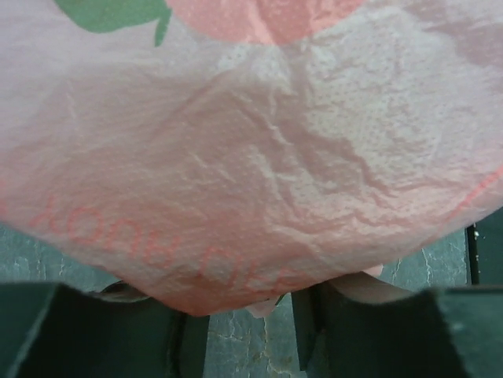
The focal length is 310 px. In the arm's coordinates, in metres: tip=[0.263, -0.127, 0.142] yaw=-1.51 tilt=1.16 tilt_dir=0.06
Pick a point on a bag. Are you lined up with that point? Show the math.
Bag: pixel (251, 157)
Where the gripper would land if lowered vertically: (252, 228)
Offset right in the picture ~ 0.001 m
Offset up in the picture ~ 0.000 m
Picture right, in the arm's axes = (cos(yaw), sin(yaw)) = (cos(-1.51), sin(-1.51)) = (0.061, -0.998)
Picture up, in the arm's axes = (-sin(yaw), cos(yaw)) = (0.998, 0.061)
Move = offset right * picture right + offset up * picture up = 0.001 * (0.061, -0.998) + 0.000 * (0.998, 0.061) = (0.000, -0.001) m
New position = tip + move = (0.263, -0.127) + (0.000, -0.001) = (0.263, -0.128) m
Length of the move = sqrt(0.000**2 + (-0.001)**2) = 0.001 m
Lined up (within 0.02 m)? 0.001 < 0.02, so yes
